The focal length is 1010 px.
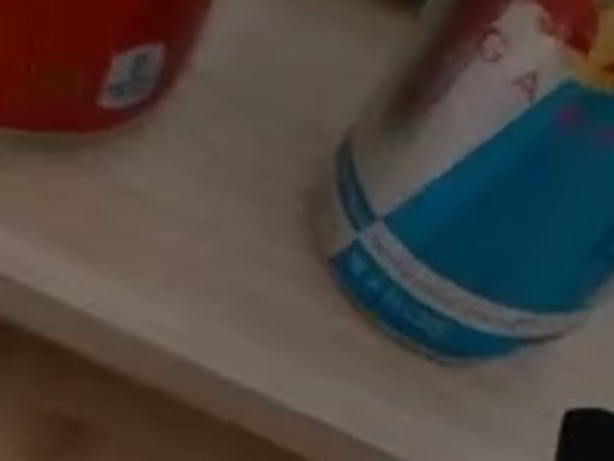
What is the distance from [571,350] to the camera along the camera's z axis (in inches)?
7.72

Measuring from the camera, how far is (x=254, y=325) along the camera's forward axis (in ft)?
0.560

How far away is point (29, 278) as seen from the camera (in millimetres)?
159

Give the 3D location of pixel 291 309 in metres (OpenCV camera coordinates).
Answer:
(-0.003, 0.014, 0.176)

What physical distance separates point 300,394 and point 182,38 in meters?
0.061

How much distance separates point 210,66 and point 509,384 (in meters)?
0.084

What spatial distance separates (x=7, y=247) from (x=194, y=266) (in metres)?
0.032

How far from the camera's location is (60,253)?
164 millimetres

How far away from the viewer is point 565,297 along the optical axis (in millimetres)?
166

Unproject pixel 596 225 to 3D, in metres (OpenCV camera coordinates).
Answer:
(0.040, 0.000, 0.153)

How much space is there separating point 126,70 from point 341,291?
55 millimetres

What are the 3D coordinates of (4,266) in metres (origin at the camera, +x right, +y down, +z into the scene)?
(-0.049, 0.006, 0.159)

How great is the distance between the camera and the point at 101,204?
0.568ft

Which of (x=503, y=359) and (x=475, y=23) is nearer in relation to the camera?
(x=475, y=23)

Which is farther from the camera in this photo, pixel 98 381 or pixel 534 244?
pixel 98 381

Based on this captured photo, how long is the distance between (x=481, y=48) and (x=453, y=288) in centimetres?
4.0

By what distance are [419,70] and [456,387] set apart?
0.183 feet

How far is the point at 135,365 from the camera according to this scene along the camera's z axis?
0.542ft

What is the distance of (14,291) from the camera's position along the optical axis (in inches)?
6.30

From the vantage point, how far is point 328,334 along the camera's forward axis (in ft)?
0.576
